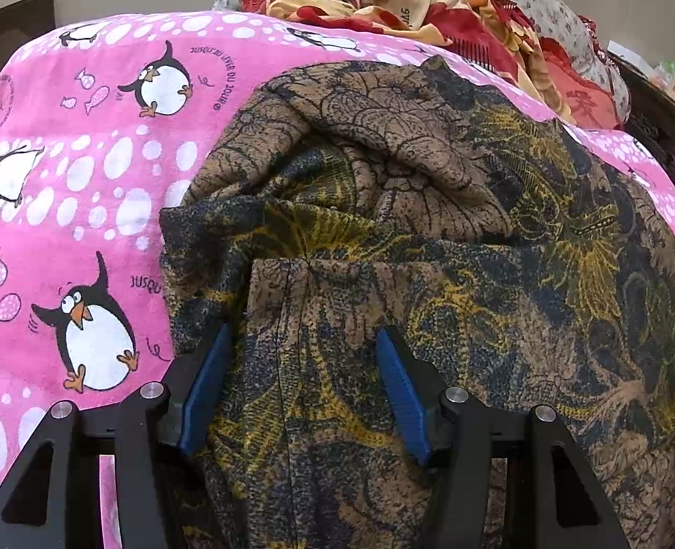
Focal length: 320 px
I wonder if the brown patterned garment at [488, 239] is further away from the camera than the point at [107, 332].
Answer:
Yes.
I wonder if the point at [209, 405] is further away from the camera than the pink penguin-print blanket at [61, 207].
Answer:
No.
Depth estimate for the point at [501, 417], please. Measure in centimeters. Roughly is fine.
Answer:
Estimated at 8cm.
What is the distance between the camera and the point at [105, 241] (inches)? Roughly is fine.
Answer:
Around 4in.
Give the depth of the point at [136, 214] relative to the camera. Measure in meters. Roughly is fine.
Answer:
Maybe 0.12m.
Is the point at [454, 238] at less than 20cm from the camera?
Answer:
Yes.
